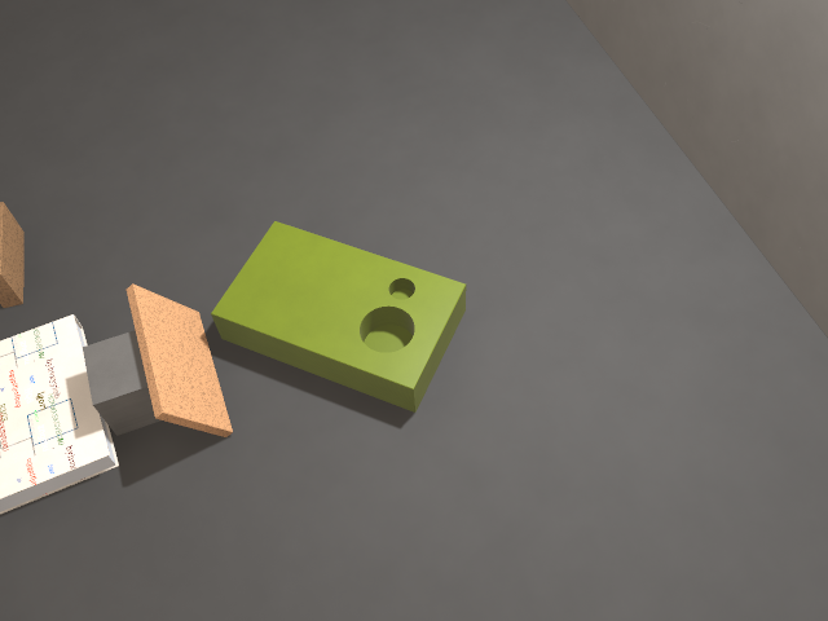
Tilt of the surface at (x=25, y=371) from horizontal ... 0°
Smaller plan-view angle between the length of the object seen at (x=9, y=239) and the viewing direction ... 11°
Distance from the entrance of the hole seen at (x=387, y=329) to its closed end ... 3.0 centimeters
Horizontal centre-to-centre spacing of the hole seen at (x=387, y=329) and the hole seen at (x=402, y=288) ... 4.4 centimeters
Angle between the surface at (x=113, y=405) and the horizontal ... 89°
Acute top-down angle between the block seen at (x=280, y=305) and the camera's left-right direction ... 24°
